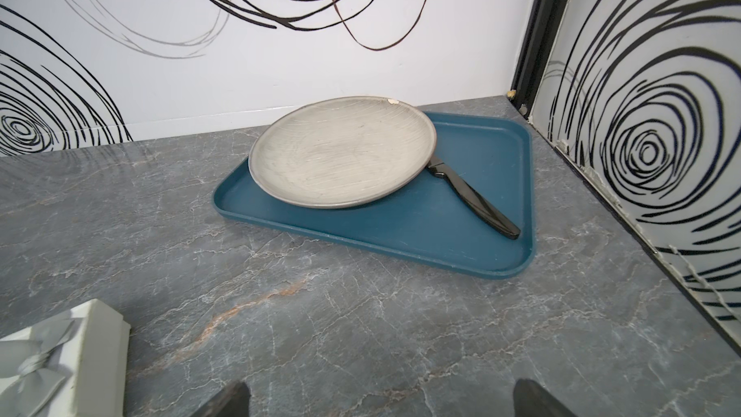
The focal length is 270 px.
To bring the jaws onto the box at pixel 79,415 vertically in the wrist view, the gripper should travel 57 mm down.
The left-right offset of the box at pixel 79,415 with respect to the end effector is 164 mm left.
